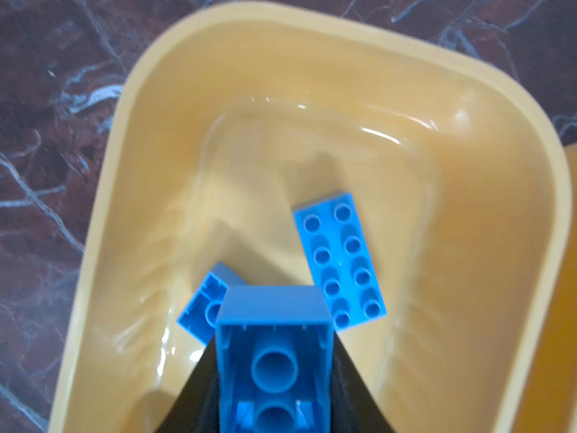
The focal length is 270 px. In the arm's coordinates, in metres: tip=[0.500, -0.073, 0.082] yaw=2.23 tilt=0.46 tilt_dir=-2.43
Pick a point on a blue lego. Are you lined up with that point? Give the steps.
Blue lego: at (198, 316)
Where the gripper would land: (273, 348)
Offset right in the picture ≈ -0.040 m
Offset up in the picture ≈ -0.009 m (measured in the arm's xy plane; from this camera angle, the point appears above the landing spot)
Picture right, in the arm's axes = (cos(yaw), sin(yaw)) = (cos(2.23), sin(2.23)) = (-0.612, 0.790)
Picture up, in the arm's axes = (-sin(yaw), cos(yaw)) = (-0.790, -0.612)
Move = offset right × picture right + offset up × picture up = -0.040 × (-0.612, 0.790) + (-0.009) × (-0.790, -0.612) = (0.032, -0.026) m
New position = tip + move = (0.500, -0.073) + (0.032, -0.026) = (0.532, -0.099) m
Length of the move = √(0.032² + (-0.026)²) = 0.041 m
Lined up (within 0.02 m)? 0.041 ≥ 0.02, so no
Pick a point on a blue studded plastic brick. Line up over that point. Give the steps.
Blue studded plastic brick: at (328, 225)
Where the gripper would land: (273, 348)
Offset right in the picture ≈ 0.028 m
Offset up in the picture ≈ 0.036 m
Picture right, in the arm's axes = (cos(yaw), sin(yaw)) = (cos(2.23), sin(2.23)) = (-0.612, 0.790)
Picture up, in the arm's axes = (-sin(yaw), cos(yaw)) = (-0.790, -0.612)
Move = offset right × picture right + offset up × picture up = 0.028 × (-0.612, 0.790) + 0.036 × (-0.790, -0.612) = (-0.046, 0.000) m
New position = tip + move = (0.500, -0.073) + (-0.046, 0.000) = (0.454, -0.073) m
Length of the move = √((-0.046)² + 0.000²) = 0.046 m
Already lined up (within 0.02 m)? 0.046 ≥ 0.02, so no
